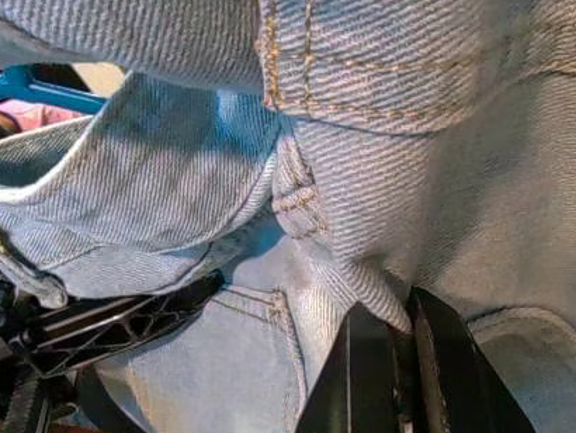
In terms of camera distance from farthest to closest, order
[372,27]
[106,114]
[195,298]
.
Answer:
[195,298] > [106,114] > [372,27]

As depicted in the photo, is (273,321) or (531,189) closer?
(531,189)

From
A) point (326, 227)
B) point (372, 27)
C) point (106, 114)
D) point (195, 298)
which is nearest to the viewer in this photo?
point (372, 27)

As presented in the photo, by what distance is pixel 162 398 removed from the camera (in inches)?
9.22

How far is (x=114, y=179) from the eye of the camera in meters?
0.139

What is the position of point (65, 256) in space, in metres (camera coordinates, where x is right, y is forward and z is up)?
(-0.072, 0.193, -0.013)

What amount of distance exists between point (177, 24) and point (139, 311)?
0.515 feet

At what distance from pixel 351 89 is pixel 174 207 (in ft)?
0.285

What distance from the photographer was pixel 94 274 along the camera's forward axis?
0.196m

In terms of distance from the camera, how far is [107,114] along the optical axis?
130 millimetres

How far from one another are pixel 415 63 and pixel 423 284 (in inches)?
2.11

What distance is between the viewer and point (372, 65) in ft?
0.221

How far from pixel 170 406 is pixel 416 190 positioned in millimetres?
186

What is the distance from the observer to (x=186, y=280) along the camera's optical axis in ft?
0.644

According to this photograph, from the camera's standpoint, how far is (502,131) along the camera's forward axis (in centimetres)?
8.7

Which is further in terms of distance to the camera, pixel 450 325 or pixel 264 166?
pixel 264 166

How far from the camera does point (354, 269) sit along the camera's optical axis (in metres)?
0.091

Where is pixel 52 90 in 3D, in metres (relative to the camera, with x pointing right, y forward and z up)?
(-0.061, 0.154, 0.033)

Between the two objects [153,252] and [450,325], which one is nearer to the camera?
[450,325]

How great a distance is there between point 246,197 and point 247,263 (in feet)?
0.139

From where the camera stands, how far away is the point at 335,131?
74mm

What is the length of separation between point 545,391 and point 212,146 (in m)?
0.099

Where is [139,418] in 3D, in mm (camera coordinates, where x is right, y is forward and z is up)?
(-63, 245, -86)
